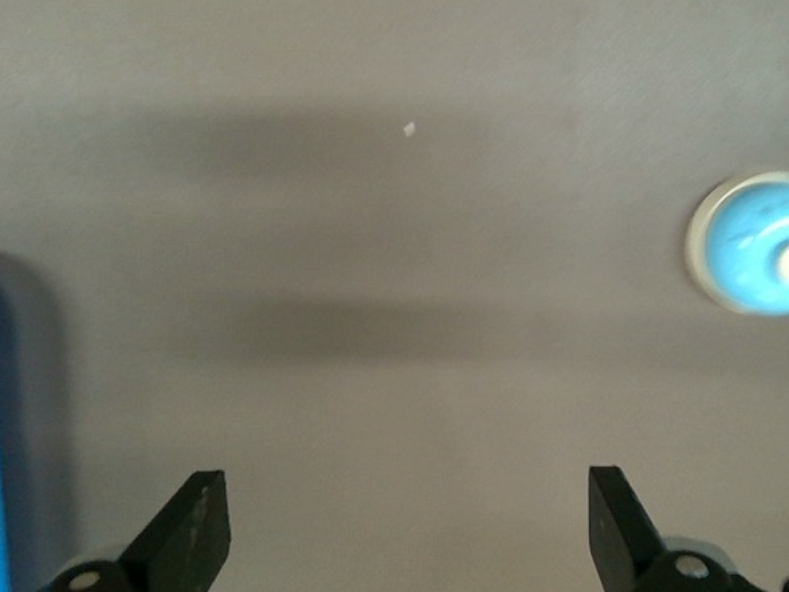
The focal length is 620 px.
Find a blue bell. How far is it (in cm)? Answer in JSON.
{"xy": [770, 243], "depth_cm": 25.1}
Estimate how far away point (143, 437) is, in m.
0.315
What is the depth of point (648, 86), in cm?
27.2
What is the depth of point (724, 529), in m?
0.320
